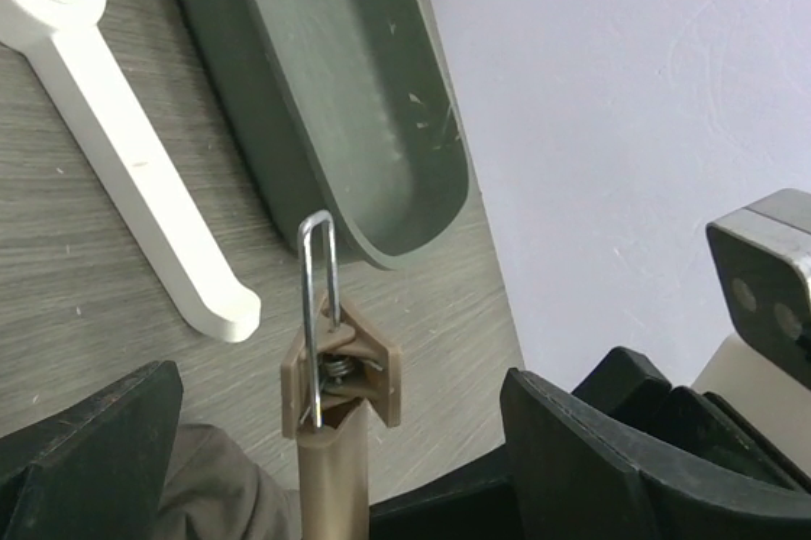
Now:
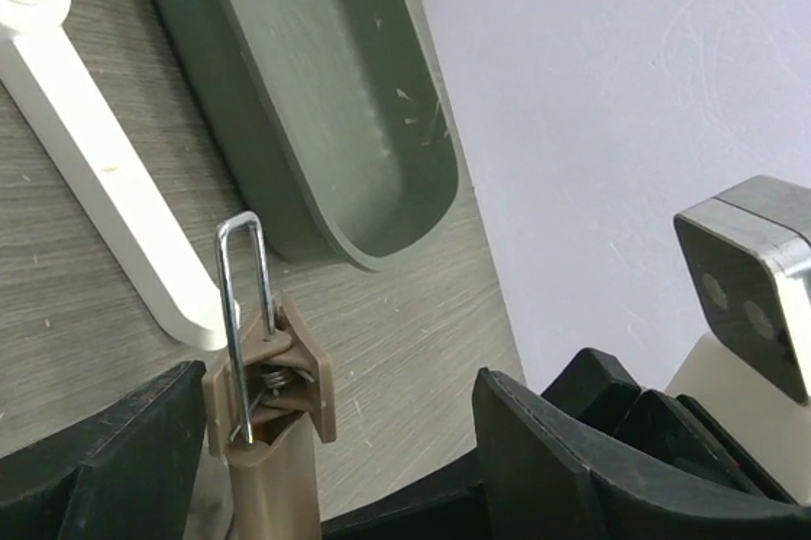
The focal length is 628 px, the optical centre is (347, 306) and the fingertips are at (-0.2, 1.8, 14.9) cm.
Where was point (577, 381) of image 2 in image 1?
[609, 379]
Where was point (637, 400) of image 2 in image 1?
[668, 396]
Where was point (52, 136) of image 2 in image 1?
[86, 131]
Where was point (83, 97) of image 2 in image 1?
[115, 94]
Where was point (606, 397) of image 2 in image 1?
[638, 394]
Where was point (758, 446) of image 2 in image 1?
[783, 439]
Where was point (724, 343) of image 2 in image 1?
[750, 344]
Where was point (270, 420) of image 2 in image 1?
[333, 406]
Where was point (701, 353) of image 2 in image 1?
[727, 353]
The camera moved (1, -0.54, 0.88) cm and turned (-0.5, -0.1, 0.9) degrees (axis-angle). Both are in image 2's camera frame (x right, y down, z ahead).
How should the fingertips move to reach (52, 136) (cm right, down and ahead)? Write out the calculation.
In image 1: (86, 131)
Lens distortion: small
Corrected for the turn = (86, 131) rotated by (0.5, 0.1, -0.9) degrees = (84, 129)
Shift in x = 84 − 52 = 32 px
Pixels from centre = 84 − 347 = -263 px
Depth = (focal length × move right − pixels from centre × move ahead) / shift = (628 × 1 − (-263) × 0.88) / 32 = (628 − (-231.44)) / 32 = 859.44 / 32 = 26.9 cm
Right of the camera = (x − centre x) × depth / focal length = (52 − 347) × 26.9 / 628 = -12.6 cm
Down from the camera = (y − centre y) × depth / focal length = (136 − 306) × 26.9 / 628 = -7.3 cm
Offset = (right, down, depth) − fingertips = (-12.6, -7.3, 26.9) − (-0.2, 1.8, 14.9) = (-12.4, -9.1, 12.0) cm
Between the fingers? no
